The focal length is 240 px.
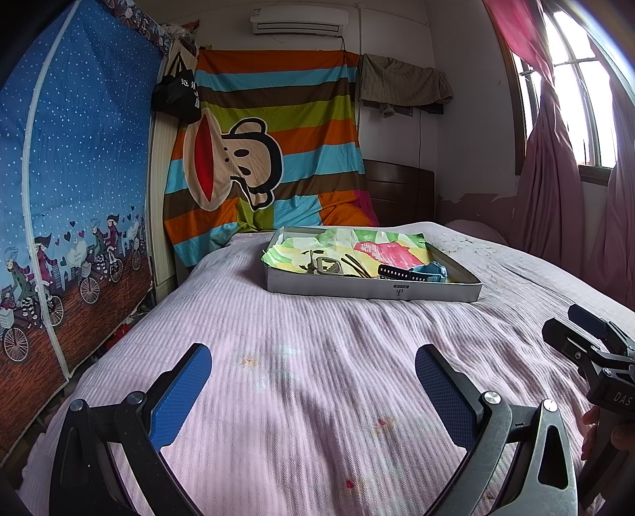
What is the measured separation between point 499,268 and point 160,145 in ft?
5.119

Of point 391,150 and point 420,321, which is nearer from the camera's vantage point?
point 420,321

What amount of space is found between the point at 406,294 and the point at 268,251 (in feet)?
0.707

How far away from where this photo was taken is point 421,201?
1747 millimetres

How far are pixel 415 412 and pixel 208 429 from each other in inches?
5.57

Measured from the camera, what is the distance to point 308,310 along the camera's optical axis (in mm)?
280

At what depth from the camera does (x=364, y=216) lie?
1413 millimetres

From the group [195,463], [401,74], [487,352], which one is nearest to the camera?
[195,463]

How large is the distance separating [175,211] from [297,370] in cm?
137.4

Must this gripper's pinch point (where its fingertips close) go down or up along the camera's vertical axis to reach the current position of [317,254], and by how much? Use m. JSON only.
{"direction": "up", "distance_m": 0.077}

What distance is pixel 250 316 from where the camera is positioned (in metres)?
0.238

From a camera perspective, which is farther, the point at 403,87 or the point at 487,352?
the point at 403,87

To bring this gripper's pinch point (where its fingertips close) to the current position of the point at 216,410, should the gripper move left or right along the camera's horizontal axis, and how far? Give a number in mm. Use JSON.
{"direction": "left", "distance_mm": 63}

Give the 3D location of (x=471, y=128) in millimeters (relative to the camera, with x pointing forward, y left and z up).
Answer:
(1218, -1118, 1044)

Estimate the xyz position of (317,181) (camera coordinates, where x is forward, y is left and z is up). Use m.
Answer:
(1.471, -0.026, 0.603)

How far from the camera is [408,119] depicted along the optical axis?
157.6cm

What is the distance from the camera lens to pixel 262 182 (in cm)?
144.1

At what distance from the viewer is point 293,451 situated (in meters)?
0.120

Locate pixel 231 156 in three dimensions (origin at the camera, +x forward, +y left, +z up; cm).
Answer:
(132.9, 50.7, 74.6)

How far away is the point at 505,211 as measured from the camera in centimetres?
102.9

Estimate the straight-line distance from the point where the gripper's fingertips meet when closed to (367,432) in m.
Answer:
0.075

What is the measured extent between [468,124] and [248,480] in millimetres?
2019

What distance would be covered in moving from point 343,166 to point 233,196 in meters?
0.750

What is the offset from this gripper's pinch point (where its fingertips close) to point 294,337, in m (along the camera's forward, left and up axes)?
(0.095, 0.018, -0.023)

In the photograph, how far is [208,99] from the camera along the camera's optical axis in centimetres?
119.9

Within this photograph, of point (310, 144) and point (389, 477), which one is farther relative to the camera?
point (310, 144)

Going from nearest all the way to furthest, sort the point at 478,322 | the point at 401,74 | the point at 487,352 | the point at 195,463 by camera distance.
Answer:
the point at 195,463, the point at 487,352, the point at 478,322, the point at 401,74
